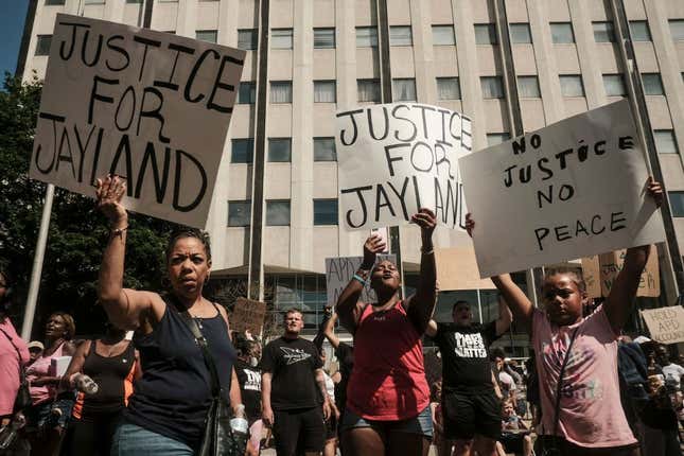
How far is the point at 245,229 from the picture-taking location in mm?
25391

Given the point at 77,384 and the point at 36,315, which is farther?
the point at 36,315

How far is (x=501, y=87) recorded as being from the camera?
27.1 metres

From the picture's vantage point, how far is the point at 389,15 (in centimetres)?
2811

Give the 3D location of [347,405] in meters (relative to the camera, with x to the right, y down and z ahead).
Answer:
(0.04, 1.32, 3.66)

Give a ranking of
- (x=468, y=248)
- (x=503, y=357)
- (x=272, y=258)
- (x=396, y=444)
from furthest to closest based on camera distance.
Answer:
(x=272, y=258), (x=468, y=248), (x=503, y=357), (x=396, y=444)

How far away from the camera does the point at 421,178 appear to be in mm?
4391

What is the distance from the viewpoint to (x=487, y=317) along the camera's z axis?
24.0m

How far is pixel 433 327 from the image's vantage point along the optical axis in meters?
5.01

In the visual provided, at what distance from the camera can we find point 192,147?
10.5 ft

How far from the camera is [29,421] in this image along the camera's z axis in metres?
5.27

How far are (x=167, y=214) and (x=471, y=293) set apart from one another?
75.6 ft

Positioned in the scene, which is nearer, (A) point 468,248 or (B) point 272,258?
(A) point 468,248

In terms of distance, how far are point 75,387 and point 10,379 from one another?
51cm

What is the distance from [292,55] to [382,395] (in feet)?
88.7

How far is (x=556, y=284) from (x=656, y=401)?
3222mm

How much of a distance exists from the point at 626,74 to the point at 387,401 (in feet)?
95.1

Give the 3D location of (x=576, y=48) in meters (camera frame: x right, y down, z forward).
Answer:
(13.01, -9.97, 27.31)

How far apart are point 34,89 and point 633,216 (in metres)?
26.3

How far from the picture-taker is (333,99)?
27.1 meters

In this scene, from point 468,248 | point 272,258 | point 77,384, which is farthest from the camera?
point 272,258

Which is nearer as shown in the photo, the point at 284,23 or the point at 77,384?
the point at 77,384

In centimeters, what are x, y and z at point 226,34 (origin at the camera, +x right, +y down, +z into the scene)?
(-662, -1108, 2819)
